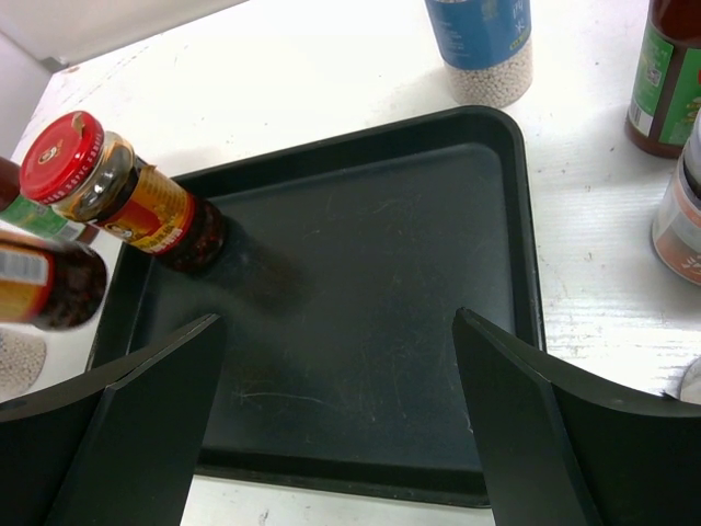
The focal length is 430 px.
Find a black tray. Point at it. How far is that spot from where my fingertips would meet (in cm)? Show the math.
Where the fingertips would meet: at (338, 322), depth ≈ 14.9 cm
Black tray: at (383, 229), depth ≈ 30.6 cm
Forward = object depth - fingertip depth = 30.6 - 14.9 = 15.7 cm
Right of the fingertips ≈ 2.7 cm
Down from the fingertips ≈ -4.6 cm
Distance = √(forward² + right² + down²) = √(15.7² + 2.7² + (-4.6)²) = 16.6 cm
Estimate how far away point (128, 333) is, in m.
0.37
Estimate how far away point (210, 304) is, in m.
0.35
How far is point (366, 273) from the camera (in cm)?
29.8
